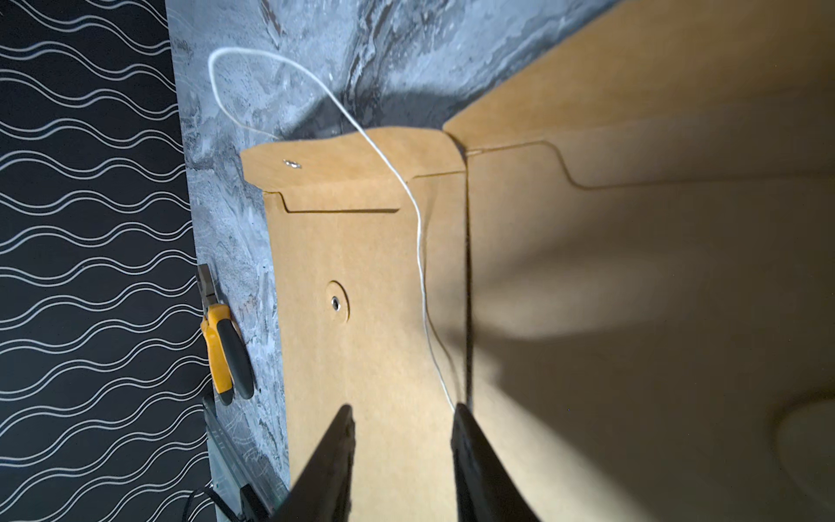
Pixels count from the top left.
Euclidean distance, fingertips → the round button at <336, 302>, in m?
0.09
